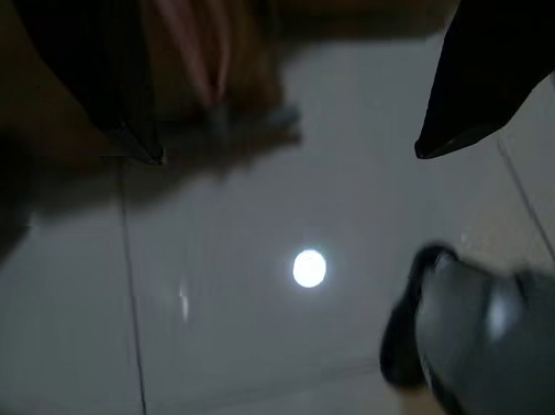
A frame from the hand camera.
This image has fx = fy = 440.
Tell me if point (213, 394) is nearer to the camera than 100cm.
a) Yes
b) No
a
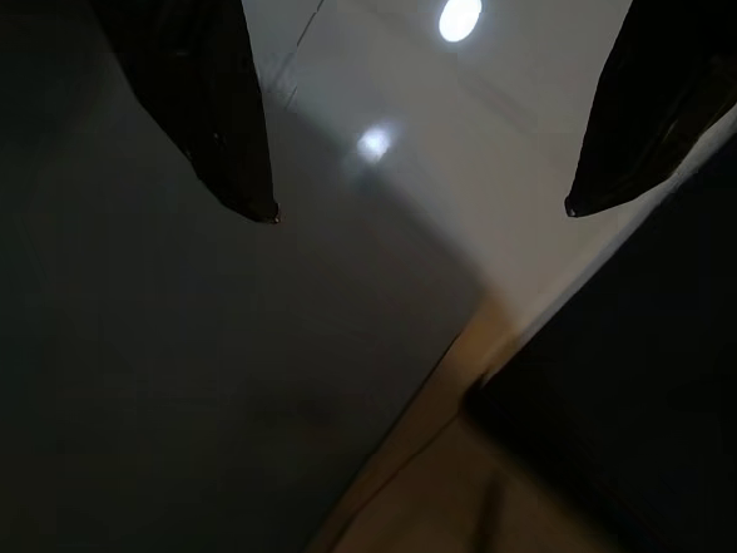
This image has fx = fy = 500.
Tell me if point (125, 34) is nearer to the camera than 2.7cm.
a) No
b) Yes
a
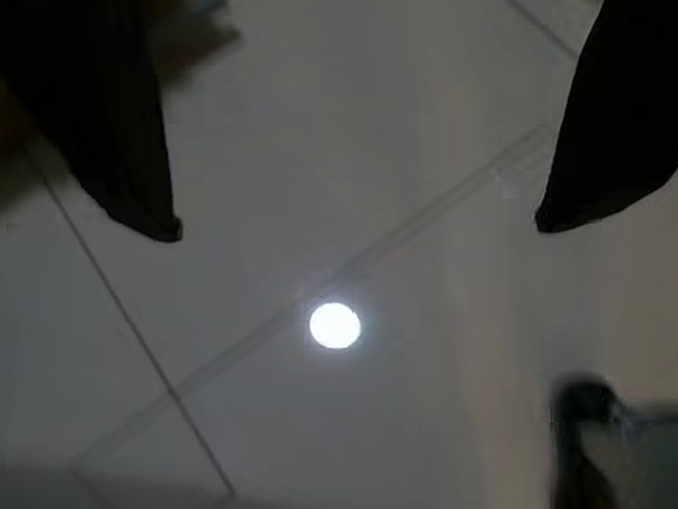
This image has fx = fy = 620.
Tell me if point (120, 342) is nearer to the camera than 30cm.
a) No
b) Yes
a
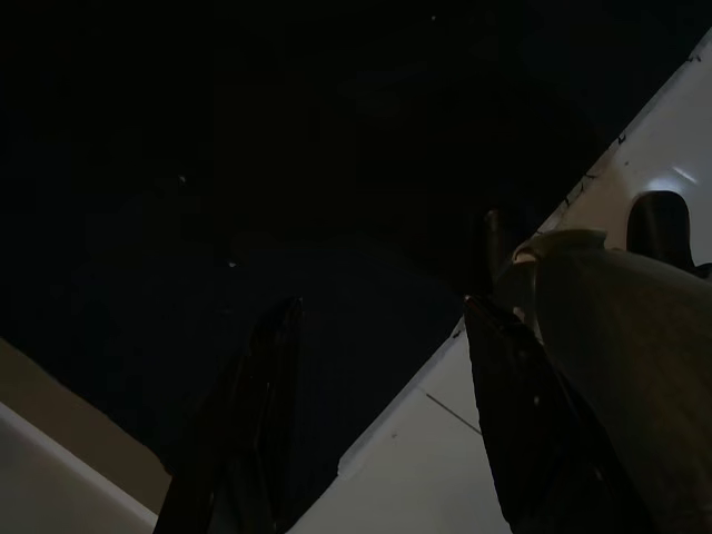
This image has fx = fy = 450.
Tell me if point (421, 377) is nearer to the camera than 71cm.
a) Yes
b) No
a
